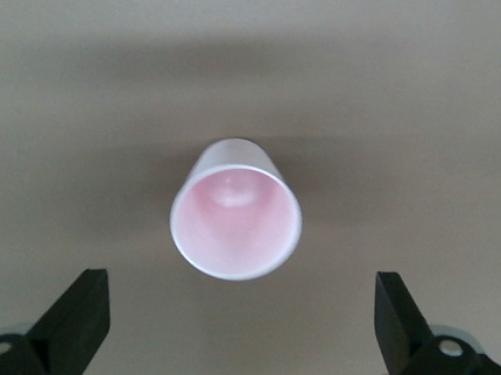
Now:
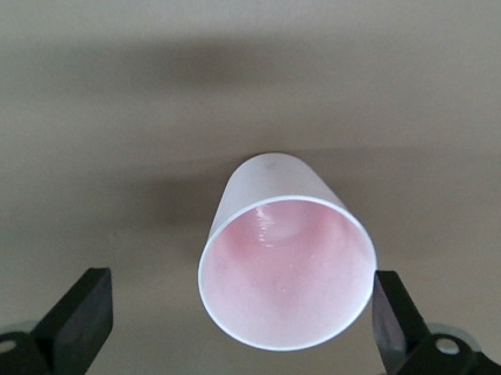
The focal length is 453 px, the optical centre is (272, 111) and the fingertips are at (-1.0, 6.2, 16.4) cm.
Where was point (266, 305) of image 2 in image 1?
[224, 250]
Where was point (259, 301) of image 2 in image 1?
[219, 246]
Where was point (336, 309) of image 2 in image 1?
[274, 251]
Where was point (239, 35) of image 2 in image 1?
[215, 38]
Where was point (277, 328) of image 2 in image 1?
[231, 265]
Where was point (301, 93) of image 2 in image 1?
[261, 90]
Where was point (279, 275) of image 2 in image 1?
[236, 230]
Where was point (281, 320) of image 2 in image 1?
[234, 260]
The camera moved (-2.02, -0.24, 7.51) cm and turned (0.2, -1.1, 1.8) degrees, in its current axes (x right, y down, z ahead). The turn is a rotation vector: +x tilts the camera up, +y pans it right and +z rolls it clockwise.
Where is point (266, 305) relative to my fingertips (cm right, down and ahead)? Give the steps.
In image 1: (224, 250)
Lens distortion: small
Corrected for the turn = (224, 250) rotated by (-0.2, 1.1, -1.8) degrees = (237, 253)
Shift in y = 253 − 305 = -52 px
Pixels from centre = 253 − 111 = 142 px
Depth = (focal length × move down − pixels from centre × move ahead) / shift = (453 × (-0.24) − 142 × 7.51) / (-52) = (-108.72 − 1066.42) / (-52) = -1175.14 / (-52) = 22.6 cm
Right of the camera = (x − centre x) × depth / focal length = (266 − 272) × 22.6 / 453 = -0.3 cm
Down from the camera = (y − centre y) × depth / focal length = (305 − 111) × 22.6 / 453 = 9.7 cm
Offset = (right, down, depth) − fingertips = (-0.3, 9.7, 22.6) − (-1.0, 6.2, 16.4) = (0.7, 3.5, 6.2) cm
Is that point where the fingertips would close? no
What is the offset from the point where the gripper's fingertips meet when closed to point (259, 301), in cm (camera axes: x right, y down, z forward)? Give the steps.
In image 1: (219, 246)
Lens distortion: small
Corrected for the turn = (219, 246) rotated by (-0.2, 1.1, -1.8) degrees = (232, 249)
Shift in y = 249 − 301 = -52 px
Pixels from centre = 249 − 111 = 138 px
Depth = (focal length × move down − pixels from centre × move ahead) / shift = (453 × (-0.24) − 138 × 7.51) / (-52) = (-108.72 − 1036.38) / (-52) = -1145.1 / (-52) = 22.0 cm
Right of the camera = (x − centre x) × depth / focal length = (259 − 272) × 22.0 / 453 = -0.6 cm
Down from the camera = (y − centre y) × depth / focal length = (301 − 111) × 22.0 / 453 = 9.2 cm
Offset = (right, down, depth) − fingertips = (-0.6, 9.2, 22.0) − (-1.0, 6.2, 16.4) = (0.4, 3.0, 5.6) cm
Is that point where the fingertips would close? no
